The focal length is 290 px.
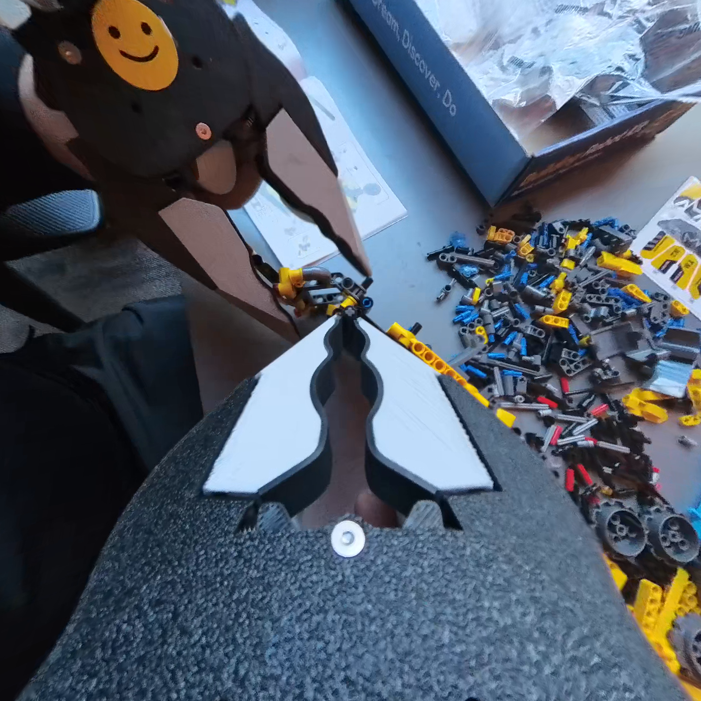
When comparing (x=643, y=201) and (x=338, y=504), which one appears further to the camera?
(x=643, y=201)

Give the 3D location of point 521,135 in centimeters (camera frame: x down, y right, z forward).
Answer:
(-19.1, 15.2, 26.1)

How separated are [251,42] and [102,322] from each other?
338mm

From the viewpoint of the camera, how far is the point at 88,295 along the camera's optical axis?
0.922 metres

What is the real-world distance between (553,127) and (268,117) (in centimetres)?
32.0

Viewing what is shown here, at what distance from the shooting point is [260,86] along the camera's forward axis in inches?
5.22

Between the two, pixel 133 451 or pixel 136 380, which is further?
pixel 136 380

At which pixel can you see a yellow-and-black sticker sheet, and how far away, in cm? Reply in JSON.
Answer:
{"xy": [671, 250], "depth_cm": 28.0}

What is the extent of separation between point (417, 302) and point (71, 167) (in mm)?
253

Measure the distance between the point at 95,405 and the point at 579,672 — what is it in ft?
1.248

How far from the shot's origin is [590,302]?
0.842 feet

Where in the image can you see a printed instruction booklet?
(345, 180)

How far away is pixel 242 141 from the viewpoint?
0.477ft

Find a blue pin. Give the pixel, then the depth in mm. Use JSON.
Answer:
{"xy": [367, 302], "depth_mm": 176}

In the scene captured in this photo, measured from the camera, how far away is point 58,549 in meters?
0.217

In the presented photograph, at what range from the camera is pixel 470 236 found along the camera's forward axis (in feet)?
0.897

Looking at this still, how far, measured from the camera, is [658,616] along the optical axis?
8.09 inches

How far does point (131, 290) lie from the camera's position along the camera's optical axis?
3.068ft

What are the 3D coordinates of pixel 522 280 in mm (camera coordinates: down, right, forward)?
(-61, 151, 257)

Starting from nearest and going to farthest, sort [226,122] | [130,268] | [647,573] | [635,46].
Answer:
1. [226,122]
2. [647,573]
3. [635,46]
4. [130,268]

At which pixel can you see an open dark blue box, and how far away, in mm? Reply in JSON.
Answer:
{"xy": [447, 98], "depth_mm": 257}
